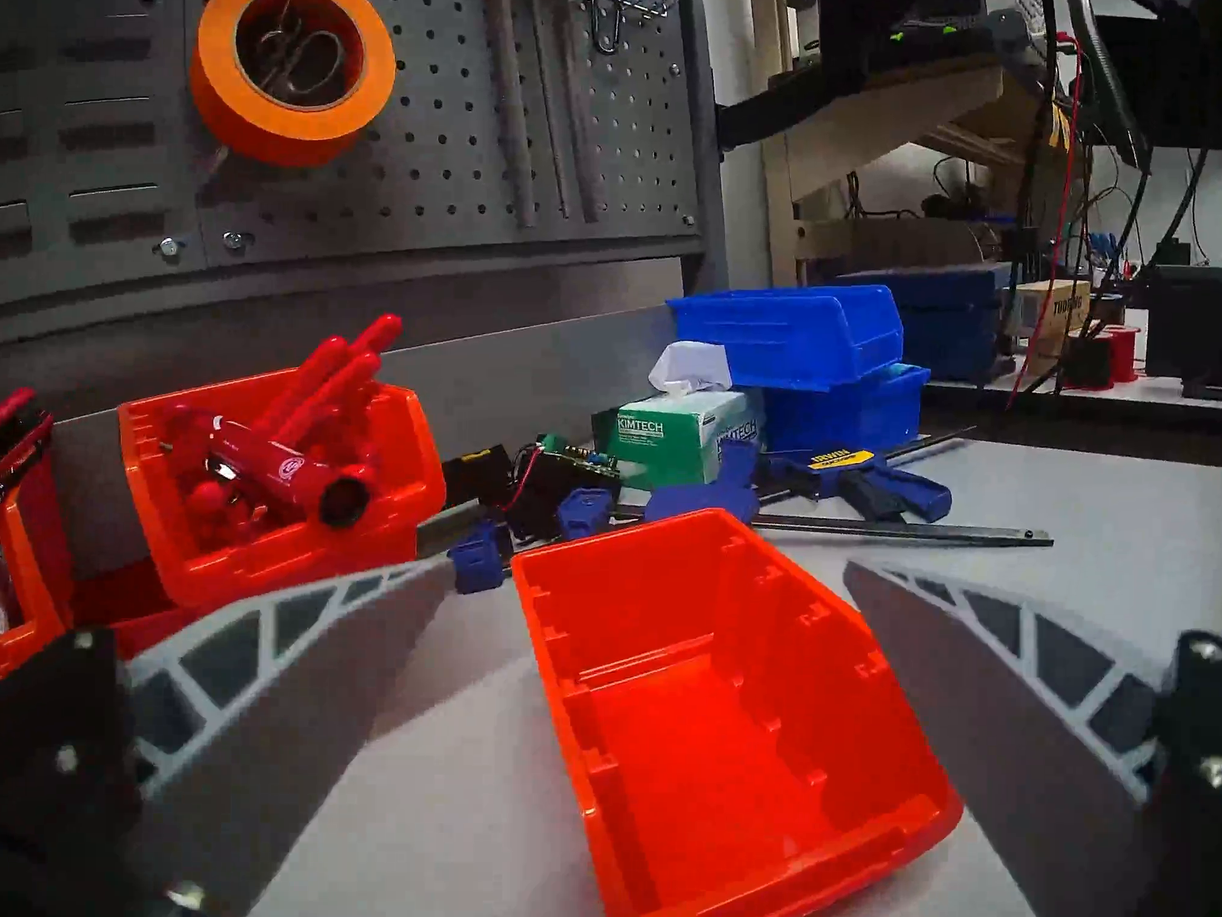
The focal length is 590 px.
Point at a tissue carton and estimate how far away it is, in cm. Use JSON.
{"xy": [679, 435], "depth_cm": 48.2}
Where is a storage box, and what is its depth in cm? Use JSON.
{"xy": [719, 747], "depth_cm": 23.1}
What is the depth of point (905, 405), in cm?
52.9
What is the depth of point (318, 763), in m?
0.072
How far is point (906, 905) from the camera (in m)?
0.154
